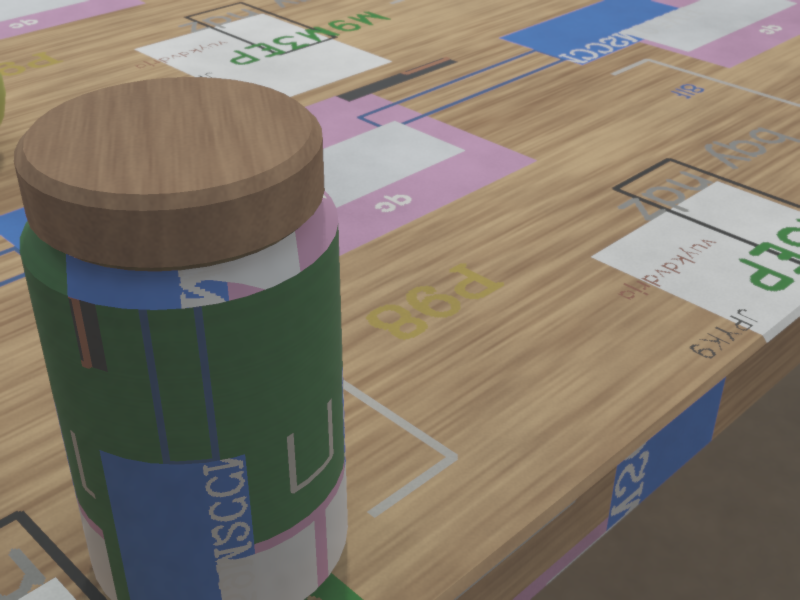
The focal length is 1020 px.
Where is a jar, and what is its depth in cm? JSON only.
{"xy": [191, 334], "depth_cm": 18.0}
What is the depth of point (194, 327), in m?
0.179
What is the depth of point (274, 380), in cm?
19.4
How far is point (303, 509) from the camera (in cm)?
21.7
